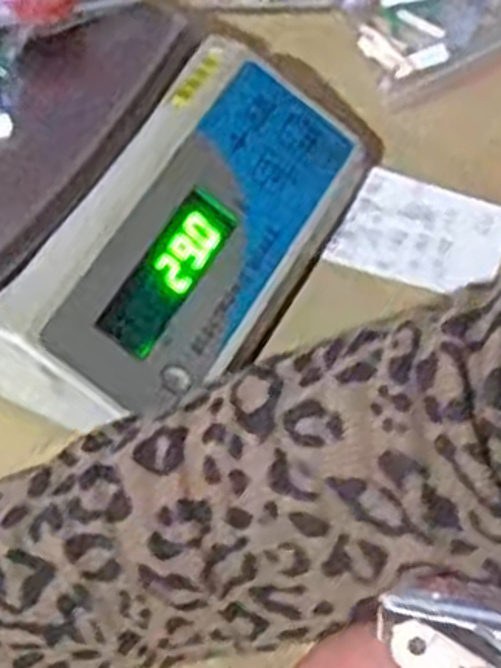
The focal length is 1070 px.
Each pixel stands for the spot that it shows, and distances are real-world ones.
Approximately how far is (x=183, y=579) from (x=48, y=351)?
0.436 feet

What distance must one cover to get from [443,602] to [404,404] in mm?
62

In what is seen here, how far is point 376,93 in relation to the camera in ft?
1.88

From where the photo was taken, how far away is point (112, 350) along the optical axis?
422 millimetres

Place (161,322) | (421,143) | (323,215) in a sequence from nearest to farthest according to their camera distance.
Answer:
(161,322)
(323,215)
(421,143)

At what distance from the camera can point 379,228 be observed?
20.42 inches

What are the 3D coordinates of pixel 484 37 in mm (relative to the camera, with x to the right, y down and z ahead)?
(120, -152, 592)

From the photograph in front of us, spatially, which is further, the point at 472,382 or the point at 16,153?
the point at 16,153

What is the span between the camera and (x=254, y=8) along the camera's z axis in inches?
23.79

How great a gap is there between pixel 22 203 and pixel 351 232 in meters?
0.16

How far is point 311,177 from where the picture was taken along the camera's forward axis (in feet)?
1.64

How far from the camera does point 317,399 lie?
0.988 ft

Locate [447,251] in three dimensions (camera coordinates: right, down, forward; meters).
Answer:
(0.091, -0.037, 0.513)

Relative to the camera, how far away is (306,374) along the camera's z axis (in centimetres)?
30.8

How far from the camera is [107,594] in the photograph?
1.017 feet

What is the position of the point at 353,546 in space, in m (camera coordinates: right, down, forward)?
(0.029, 0.059, 0.297)

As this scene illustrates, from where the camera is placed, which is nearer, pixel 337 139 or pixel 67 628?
pixel 67 628

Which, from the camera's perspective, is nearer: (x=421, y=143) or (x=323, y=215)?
(x=323, y=215)

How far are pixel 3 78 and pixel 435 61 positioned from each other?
235 millimetres

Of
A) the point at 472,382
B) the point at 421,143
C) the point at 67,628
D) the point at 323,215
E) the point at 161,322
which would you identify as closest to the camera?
the point at 472,382

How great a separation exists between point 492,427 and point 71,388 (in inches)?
7.39

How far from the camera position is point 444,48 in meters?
0.58

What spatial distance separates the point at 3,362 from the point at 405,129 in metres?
0.25
